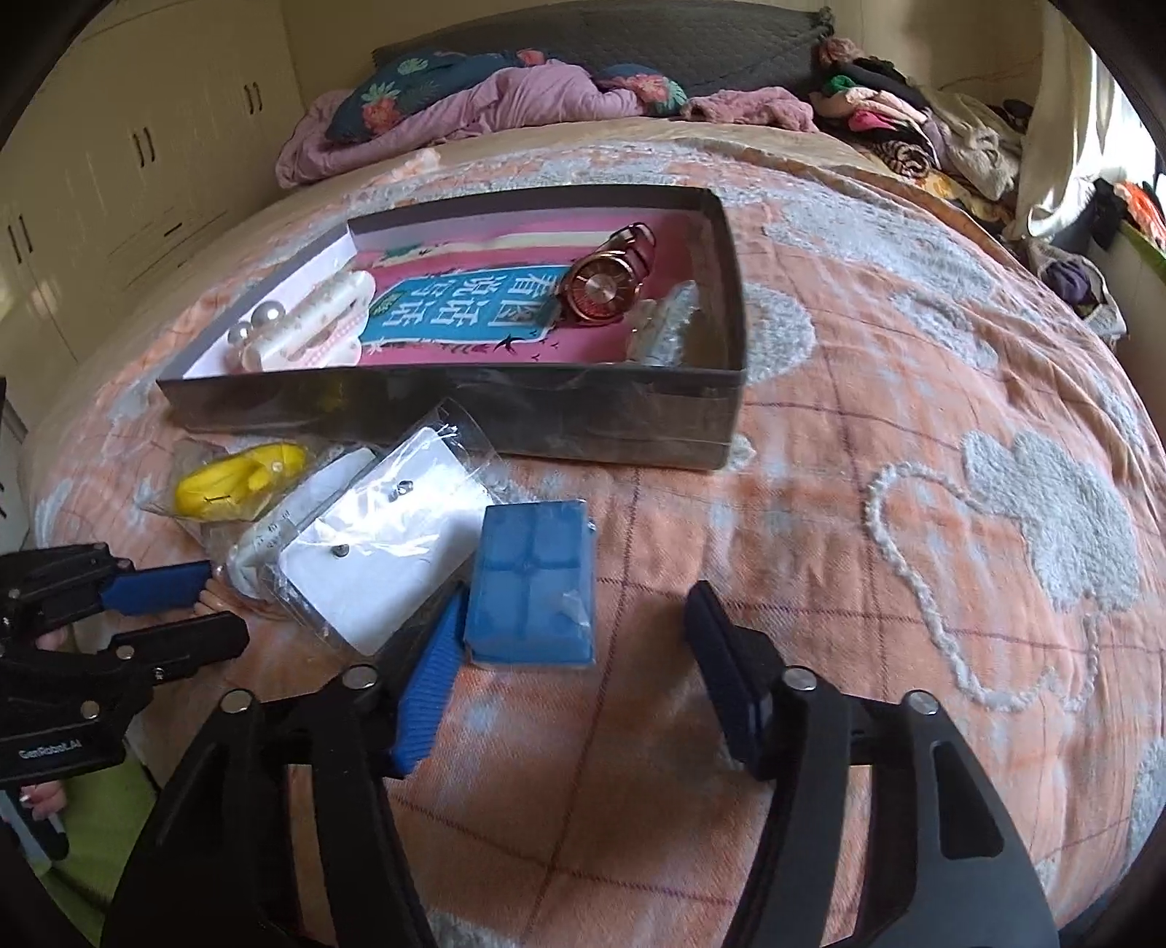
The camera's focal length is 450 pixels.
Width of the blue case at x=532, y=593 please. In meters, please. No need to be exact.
0.03

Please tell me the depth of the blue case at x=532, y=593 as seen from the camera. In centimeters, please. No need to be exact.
10

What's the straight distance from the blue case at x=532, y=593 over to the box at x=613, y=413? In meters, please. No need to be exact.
0.06

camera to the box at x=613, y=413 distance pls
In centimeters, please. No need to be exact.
13

